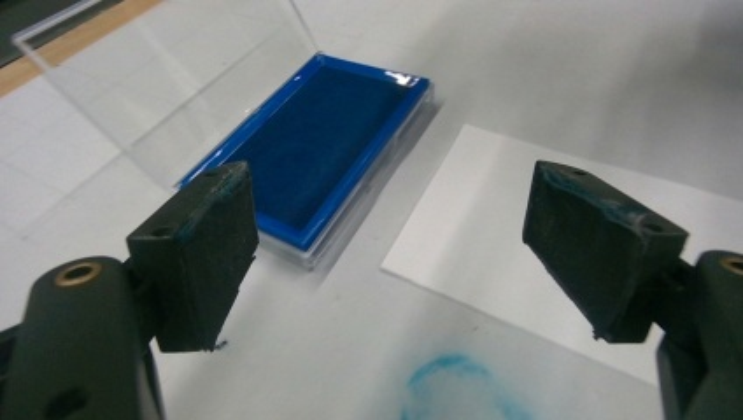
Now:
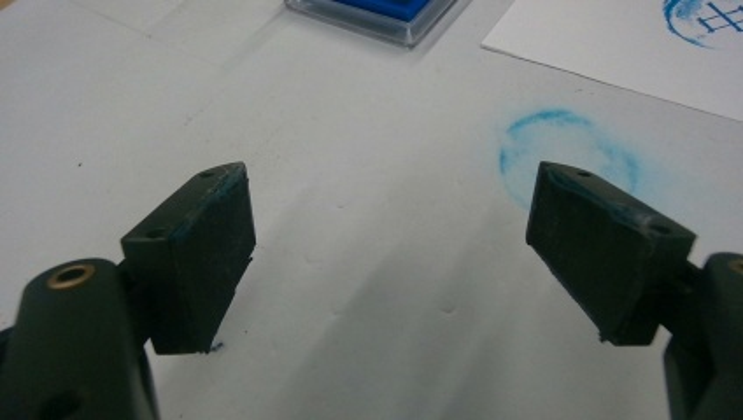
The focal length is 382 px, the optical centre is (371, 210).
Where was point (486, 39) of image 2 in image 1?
[385, 261]
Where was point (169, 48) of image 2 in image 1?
[47, 255]
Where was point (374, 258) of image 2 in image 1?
out of view
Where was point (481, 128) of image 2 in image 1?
[381, 380]
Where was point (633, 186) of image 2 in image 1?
out of view
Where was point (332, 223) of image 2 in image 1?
out of view
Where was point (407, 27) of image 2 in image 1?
[304, 254]
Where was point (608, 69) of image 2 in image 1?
[500, 301]
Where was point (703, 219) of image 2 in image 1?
out of view
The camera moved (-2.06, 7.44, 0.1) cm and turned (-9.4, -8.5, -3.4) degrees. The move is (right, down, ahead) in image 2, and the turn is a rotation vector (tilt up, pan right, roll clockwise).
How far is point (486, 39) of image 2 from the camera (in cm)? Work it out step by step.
In image 1: (385, 261)
Lens distortion: small
Corrected for the turn = (385, 261) rotated by (9.4, 8.5, 3.4) degrees = (441, 201)
Disparity in y = 201 - 39 = 162 px
Pixels from centre = 201 - 210 = -9 px
Depth = (focal length * move down - pixels from centre * move ahead) / disparity = (382 * 7.44 - (-9) * 0.1) / 162 = (2842.08 - (-0.9)) / 162 = 2842.98 / 162 = 17.5 cm
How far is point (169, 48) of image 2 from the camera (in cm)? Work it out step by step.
In image 1: (47, 255)
Lens distortion: small
Corrected for the turn = (47, 255) rotated by (9.4, 8.5, 3.4) degrees = (134, 175)
Disparity in y = 175 - 48 = 127 px
Pixels from centre = 175 - 210 = -35 px
Depth = (focal length * move down - pixels from centre * move ahead) / disparity = (382 * 7.44 - (-35) * 0.1) / 127 = (2842.08 - (-3.5)) / 127 = 2845.58 / 127 = 22.4 cm
